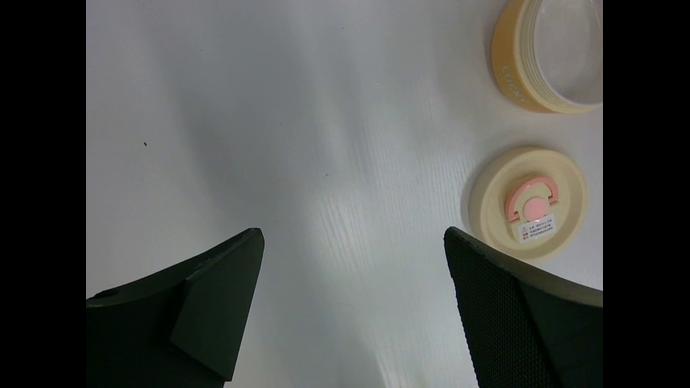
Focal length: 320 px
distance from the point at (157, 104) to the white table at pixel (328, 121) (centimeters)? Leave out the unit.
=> 13.8
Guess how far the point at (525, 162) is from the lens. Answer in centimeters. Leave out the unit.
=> 29.3
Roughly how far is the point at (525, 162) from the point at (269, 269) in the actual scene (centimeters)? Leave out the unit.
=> 25.9
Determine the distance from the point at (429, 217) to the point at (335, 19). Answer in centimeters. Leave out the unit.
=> 19.5
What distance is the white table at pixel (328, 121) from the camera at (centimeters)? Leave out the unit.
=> 27.3
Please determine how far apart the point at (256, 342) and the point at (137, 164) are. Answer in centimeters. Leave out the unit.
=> 19.8
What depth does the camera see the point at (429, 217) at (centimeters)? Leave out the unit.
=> 30.7
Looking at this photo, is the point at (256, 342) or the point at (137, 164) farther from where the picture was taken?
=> point at (256, 342)
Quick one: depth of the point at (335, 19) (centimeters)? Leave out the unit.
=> 25.5
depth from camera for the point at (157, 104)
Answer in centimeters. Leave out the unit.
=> 25.0
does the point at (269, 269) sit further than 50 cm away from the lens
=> no
